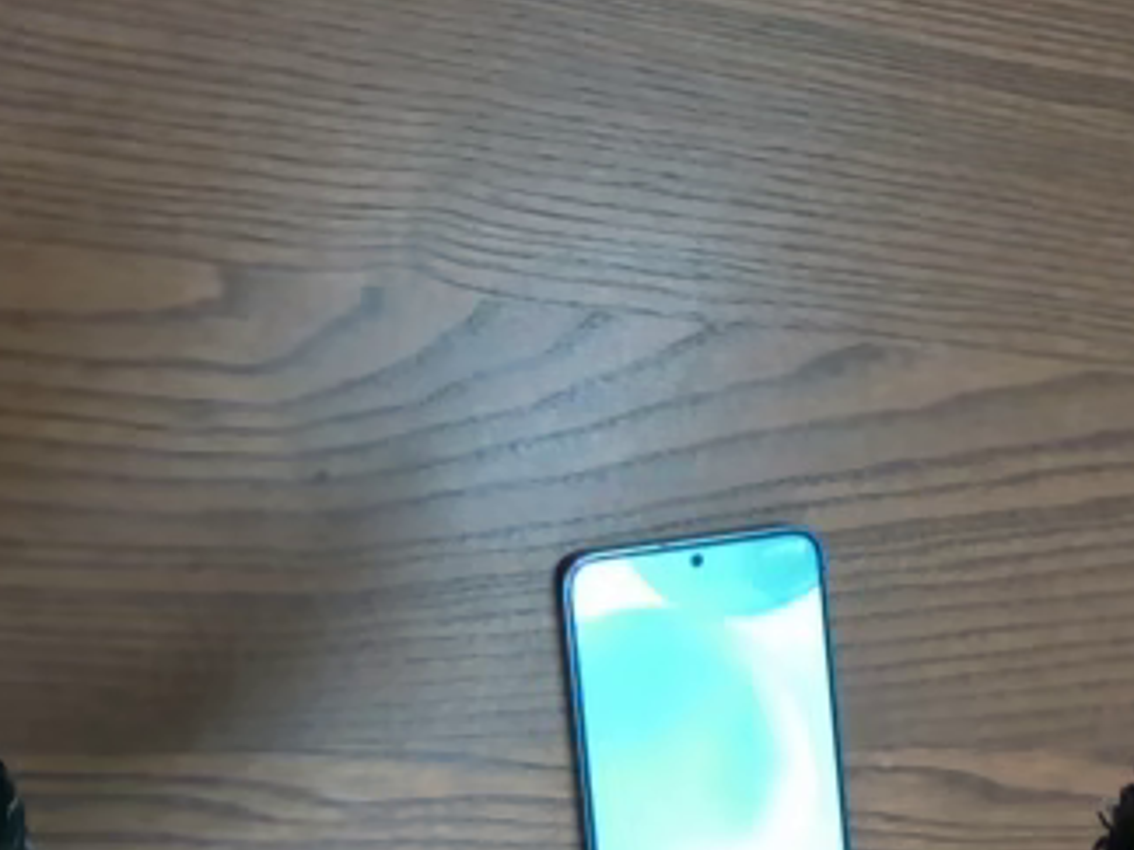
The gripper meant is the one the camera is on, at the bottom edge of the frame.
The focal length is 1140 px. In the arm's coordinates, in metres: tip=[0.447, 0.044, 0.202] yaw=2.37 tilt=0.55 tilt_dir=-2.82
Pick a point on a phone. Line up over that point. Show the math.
Phone: at (698, 624)
Where the gripper would land: (364, 571)
Gap right in the picture ≈ 0.089 m
Gap up in the picture ≈ -0.015 m
Picture right, in the arm's axes = (cos(yaw), sin(yaw)) = (cos(2.37), sin(2.37)) = (-0.717, 0.697)
Picture up, in the arm's axes = (-sin(yaw), cos(yaw)) = (-0.697, -0.717)
Move = gap right * picture right + gap up * picture up = 0.089 * (-0.717, 0.697) + (-0.015) * (-0.697, -0.717) = (-0.053, 0.073) m
New position = tip + move = (0.447, 0.044) + (-0.053, 0.073) = (0.394, 0.117) m
Length of the move = sqrt((-0.053)^2 + 0.073^2) = 0.090 m
Lined up before moving (within 0.02 m)? 0.090 >= 0.02, so no
